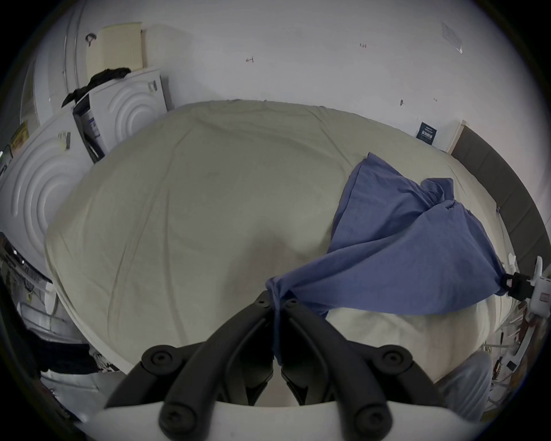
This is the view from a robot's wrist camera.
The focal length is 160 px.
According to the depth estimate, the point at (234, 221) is 22 cm from the camera.
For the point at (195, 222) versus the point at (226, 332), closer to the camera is the point at (226, 332).
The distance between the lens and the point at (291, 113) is 57 cm.
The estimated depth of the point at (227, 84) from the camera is 77 cm.
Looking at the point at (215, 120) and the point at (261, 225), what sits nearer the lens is the point at (261, 225).
